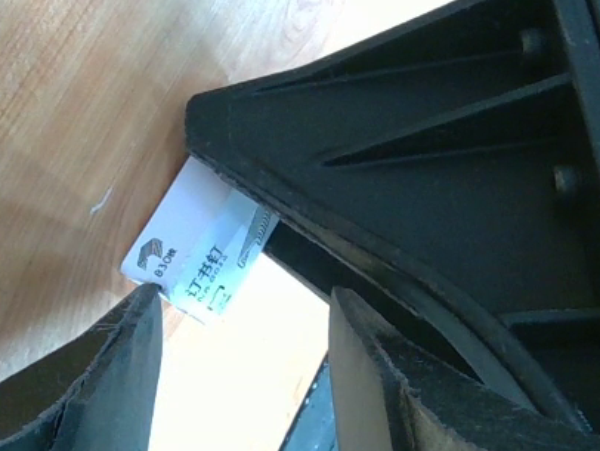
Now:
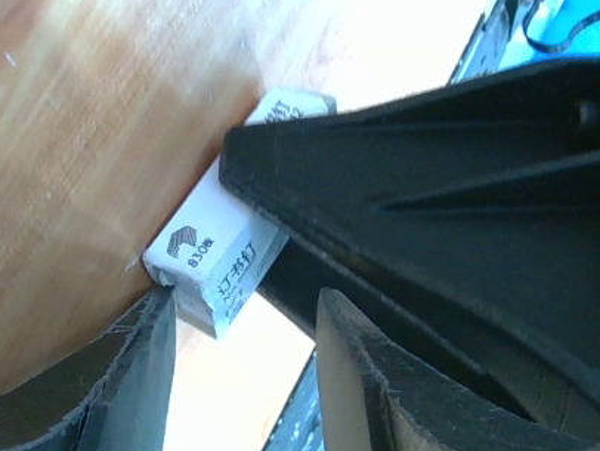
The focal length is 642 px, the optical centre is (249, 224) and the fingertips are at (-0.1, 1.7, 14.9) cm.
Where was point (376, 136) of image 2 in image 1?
[324, 90]
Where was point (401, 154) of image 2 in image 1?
[350, 106]
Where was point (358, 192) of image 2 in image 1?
[304, 151]
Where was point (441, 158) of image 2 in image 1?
[388, 106]
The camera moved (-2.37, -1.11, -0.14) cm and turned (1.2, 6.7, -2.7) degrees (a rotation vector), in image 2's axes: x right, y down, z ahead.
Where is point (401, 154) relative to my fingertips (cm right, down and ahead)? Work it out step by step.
Same point in image 1: (350, 106)
Lens distortion: small
With the camera's turn undone = (350, 106) rotated by (-1.2, -6.7, 2.7) degrees = (279, 124)
Shift in x = 279 - 401 = -122 px
Pixels from centre = 279 - 249 = 30 px
Depth = (focal length · move right - pixels from centre · move ahead) / shift = (642 · (-2.37) - 30 · (-0.14)) / (-122) = (-1521.54 - (-4.2)) / (-122) = -1517.34 / (-122) = 12.4 cm
Right of the camera = (x - centre x) · depth / focal length = (401 - 249) · 12.4 / 642 = 2.9 cm
Down from the camera = (y - centre y) · depth / focal length = (154 - 224) · 12.4 / 642 = -1.4 cm
From the fingertips = (right, down, depth) - fingertips = (2.9, -1.4, 12.4) - (-0.1, 1.7, 14.9) = (3.0, -3.1, -2.5) cm
Between the fingers? no
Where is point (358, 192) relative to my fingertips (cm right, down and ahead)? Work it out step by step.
Same point in image 1: (304, 151)
Lens distortion: small
With the camera's turn undone = (304, 151) rotated by (-1.2, -6.7, 2.7) degrees = (232, 166)
Shift in x = 232 - 358 = -126 px
Pixels from centre = 232 - 249 = -17 px
Depth = (focal length · move right - pixels from centre · move ahead) / shift = (642 · (-2.37) - (-17) · (-0.14)) / (-126) = (-1521.54 - 2.38) / (-126) = -1523.92 / (-126) = 12.1 cm
Right of the camera = (x - centre x) · depth / focal length = (358 - 249) · 12.1 / 642 = 2.1 cm
Down from the camera = (y - centre y) · depth / focal length = (192 - 224) · 12.1 / 642 = -0.6 cm
From the fingertips = (right, down, depth) - fingertips = (2.1, -0.6, 12.1) - (-0.1, 1.7, 14.9) = (2.2, -2.3, -2.8) cm
Between the fingers? no
